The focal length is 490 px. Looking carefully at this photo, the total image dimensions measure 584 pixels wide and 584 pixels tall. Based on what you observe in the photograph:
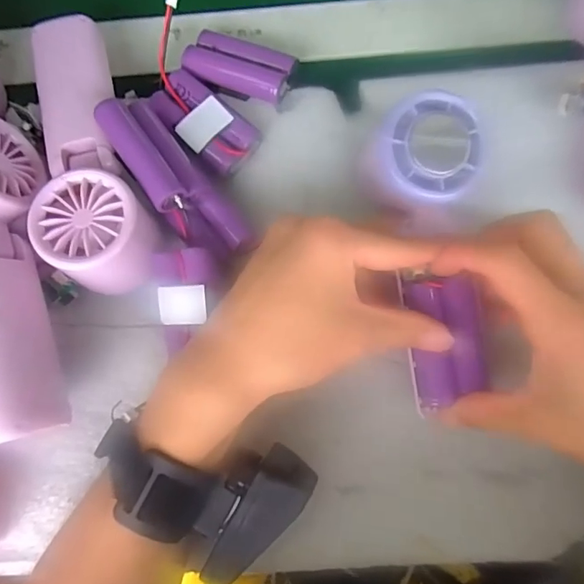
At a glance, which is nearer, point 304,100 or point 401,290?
point 401,290

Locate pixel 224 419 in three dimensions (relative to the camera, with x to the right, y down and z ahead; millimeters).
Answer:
(-29, 55, 210)

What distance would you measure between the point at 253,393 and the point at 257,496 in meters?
0.06

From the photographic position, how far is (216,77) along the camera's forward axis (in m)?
0.30

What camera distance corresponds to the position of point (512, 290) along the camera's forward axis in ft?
0.71

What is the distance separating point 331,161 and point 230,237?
8.0cm

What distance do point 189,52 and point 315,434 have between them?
0.24 m

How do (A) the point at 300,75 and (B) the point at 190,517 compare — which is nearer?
(B) the point at 190,517

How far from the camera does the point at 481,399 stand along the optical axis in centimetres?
24.6

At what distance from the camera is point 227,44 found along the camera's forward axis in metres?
0.30

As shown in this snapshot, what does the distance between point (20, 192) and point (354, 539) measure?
25.9 centimetres

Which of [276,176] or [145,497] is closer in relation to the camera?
[145,497]

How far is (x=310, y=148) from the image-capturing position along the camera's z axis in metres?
0.30

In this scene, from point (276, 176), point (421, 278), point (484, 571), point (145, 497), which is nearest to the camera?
point (145, 497)

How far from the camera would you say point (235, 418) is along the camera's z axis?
0.694 ft

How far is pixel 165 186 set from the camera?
25.3 cm

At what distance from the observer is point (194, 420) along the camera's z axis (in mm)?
210

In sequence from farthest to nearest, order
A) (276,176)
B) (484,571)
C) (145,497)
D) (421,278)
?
1. (484,571)
2. (276,176)
3. (421,278)
4. (145,497)

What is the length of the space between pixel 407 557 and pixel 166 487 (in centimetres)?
14.2

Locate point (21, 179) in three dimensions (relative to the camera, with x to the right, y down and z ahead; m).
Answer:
(-0.144, -0.059, 0.259)

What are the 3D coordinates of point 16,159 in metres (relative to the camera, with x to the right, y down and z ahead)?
(-0.150, -0.072, 0.267)

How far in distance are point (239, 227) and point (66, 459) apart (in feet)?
0.54

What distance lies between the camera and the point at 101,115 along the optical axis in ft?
0.86
